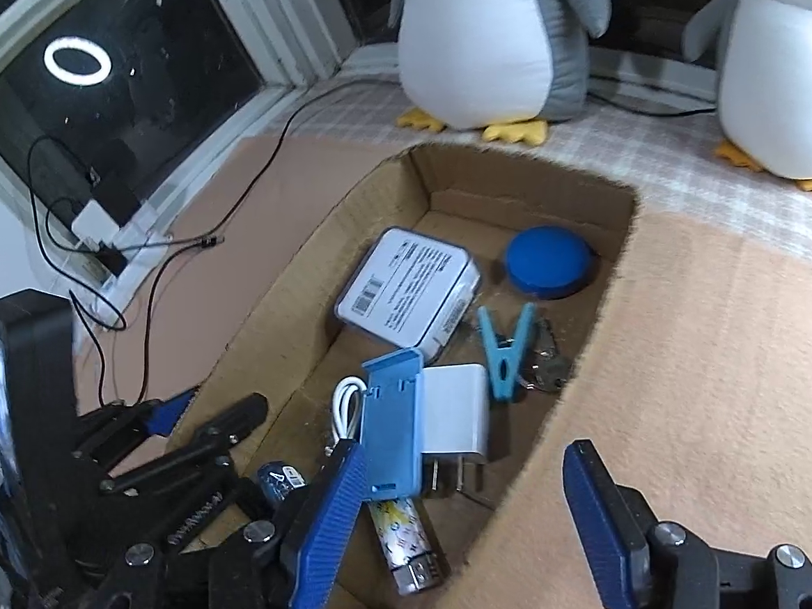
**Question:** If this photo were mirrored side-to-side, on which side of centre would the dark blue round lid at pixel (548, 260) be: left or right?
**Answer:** Left

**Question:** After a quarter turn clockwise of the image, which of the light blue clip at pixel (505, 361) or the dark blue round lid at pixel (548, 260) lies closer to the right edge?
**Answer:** The dark blue round lid

